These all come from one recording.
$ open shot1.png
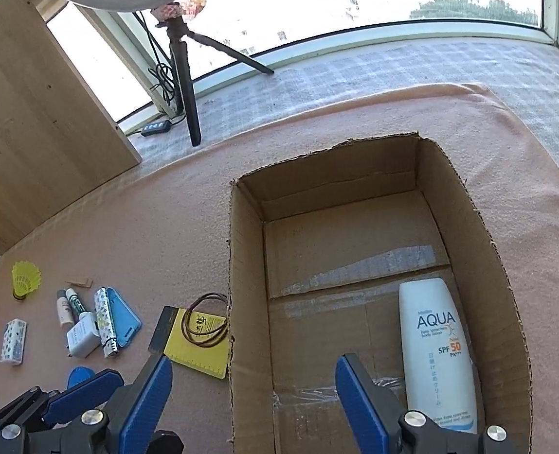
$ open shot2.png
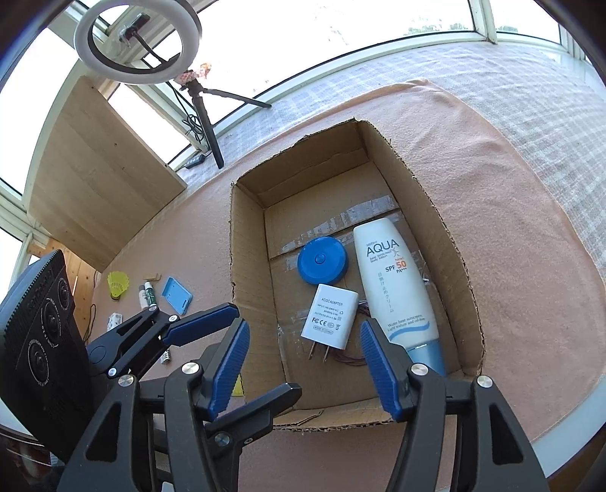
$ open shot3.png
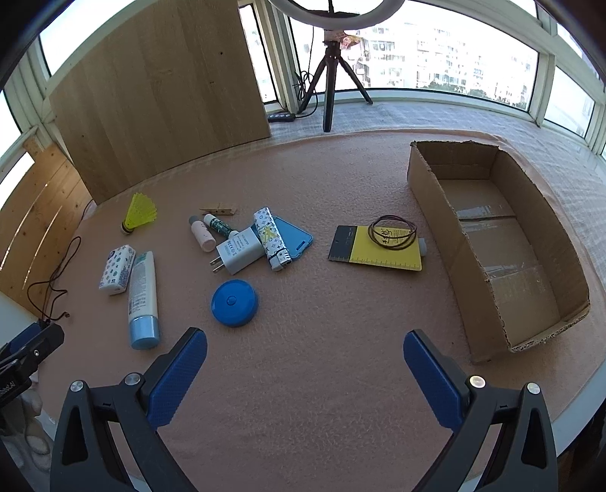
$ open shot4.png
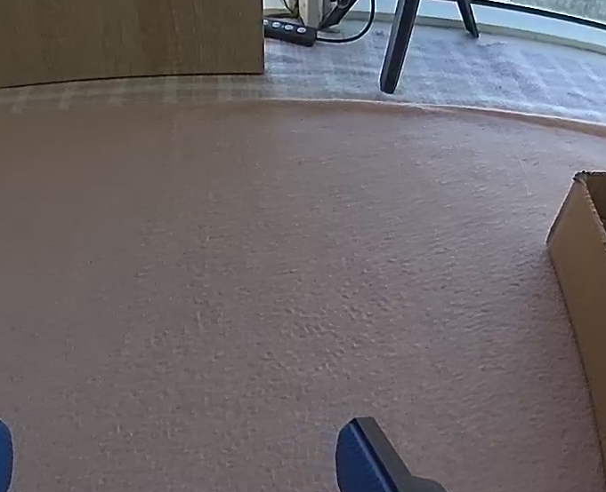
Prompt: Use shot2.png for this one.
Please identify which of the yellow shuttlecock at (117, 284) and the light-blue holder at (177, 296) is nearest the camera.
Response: the light-blue holder

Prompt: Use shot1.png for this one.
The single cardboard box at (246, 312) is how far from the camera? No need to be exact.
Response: 8 in

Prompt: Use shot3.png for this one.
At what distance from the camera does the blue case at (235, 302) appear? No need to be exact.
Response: 9 in

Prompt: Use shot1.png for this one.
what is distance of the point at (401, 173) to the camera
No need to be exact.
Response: 10 in

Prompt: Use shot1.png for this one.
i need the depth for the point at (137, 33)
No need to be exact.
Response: 15 in

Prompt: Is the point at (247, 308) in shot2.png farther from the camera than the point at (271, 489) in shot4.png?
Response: nope

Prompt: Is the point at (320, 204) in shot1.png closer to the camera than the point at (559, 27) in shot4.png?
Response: yep

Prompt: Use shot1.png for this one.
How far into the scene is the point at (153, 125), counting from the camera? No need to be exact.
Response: 19 in

